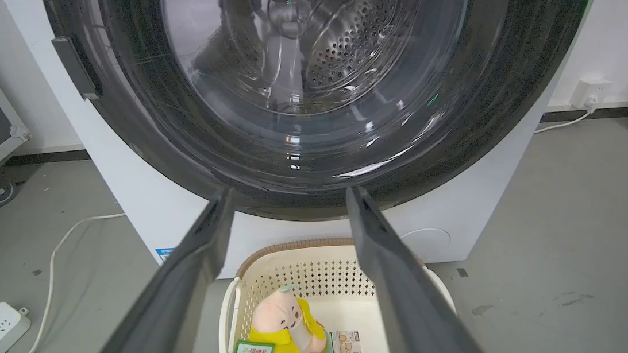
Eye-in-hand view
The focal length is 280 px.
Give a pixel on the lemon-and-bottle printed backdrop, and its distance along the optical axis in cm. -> not visible
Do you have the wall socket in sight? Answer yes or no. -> yes
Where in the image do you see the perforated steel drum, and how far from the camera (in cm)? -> [358, 42], 34.2 cm
